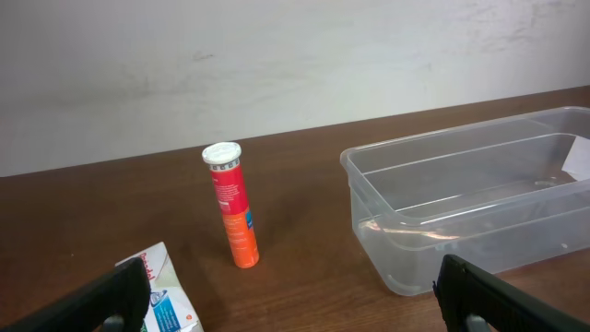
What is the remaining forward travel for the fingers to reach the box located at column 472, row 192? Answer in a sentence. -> That'd be 269mm.
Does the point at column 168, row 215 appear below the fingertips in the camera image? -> No.
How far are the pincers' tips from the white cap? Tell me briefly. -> About 189mm straight-line.
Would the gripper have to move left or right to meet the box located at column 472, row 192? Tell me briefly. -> Right, that's it.
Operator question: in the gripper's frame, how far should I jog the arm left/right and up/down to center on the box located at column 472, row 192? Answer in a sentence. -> The gripper should go 234mm right and 131mm down.
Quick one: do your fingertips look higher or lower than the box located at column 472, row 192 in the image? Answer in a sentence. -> The fingertips are lower in the image.
